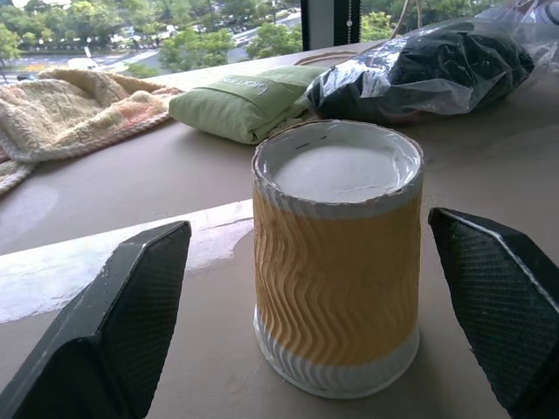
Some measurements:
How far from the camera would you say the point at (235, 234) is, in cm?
19.8
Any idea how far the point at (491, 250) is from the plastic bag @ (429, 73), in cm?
22.5
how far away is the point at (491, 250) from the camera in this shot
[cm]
7.4
